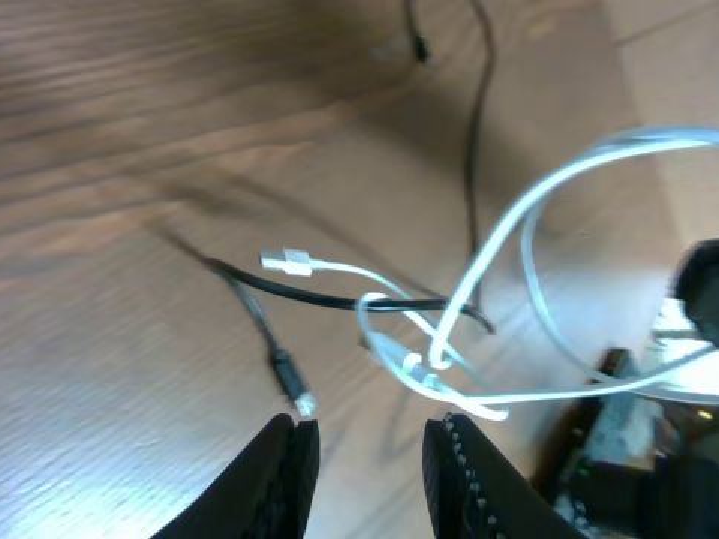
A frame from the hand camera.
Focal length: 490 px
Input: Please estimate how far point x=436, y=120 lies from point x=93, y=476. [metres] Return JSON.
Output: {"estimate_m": 0.374}
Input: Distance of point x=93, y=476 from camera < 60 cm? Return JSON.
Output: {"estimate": true}
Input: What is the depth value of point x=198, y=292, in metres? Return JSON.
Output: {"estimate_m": 0.287}
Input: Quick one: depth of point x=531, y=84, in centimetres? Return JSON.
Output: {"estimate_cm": 56.3}
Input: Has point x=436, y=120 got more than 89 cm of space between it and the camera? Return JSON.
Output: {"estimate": false}
